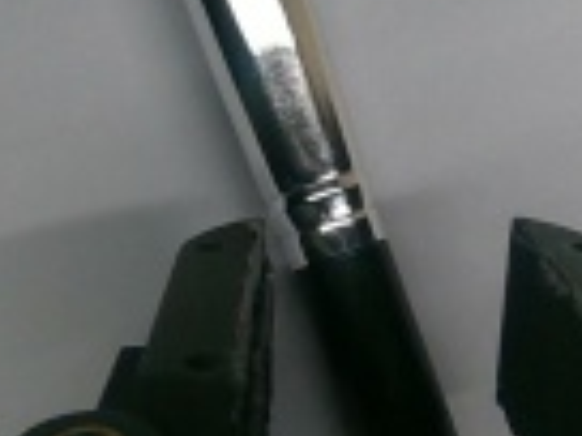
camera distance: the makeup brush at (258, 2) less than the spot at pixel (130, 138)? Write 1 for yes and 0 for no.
1
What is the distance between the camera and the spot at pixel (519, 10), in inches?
4.8 in
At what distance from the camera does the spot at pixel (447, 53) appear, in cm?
12.2 cm
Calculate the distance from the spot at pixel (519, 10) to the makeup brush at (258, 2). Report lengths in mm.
43 mm
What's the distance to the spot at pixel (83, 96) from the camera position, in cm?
11.9 cm
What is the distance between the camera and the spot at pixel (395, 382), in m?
0.094 m
